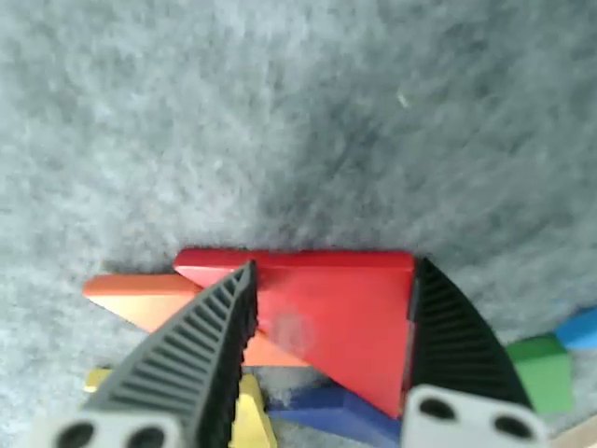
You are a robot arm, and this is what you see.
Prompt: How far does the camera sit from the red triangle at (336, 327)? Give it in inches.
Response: 5.2

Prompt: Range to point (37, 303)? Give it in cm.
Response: 14.1

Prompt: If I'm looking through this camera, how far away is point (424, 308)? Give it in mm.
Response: 103

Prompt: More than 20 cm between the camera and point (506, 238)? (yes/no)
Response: No.

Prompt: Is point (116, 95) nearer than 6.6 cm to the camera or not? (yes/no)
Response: No.

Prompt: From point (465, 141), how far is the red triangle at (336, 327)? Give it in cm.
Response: 6.8

